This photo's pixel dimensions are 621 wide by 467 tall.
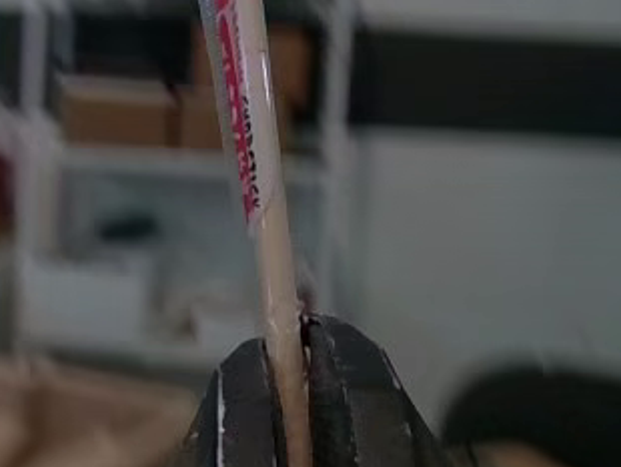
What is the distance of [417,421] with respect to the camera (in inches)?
3.41

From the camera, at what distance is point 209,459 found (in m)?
0.08

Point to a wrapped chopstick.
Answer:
(251,105)

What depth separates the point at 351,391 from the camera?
3.40 inches

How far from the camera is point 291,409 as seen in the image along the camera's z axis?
0.292 ft

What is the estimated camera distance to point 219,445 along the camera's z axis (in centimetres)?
7.7

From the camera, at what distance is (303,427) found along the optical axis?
0.09m
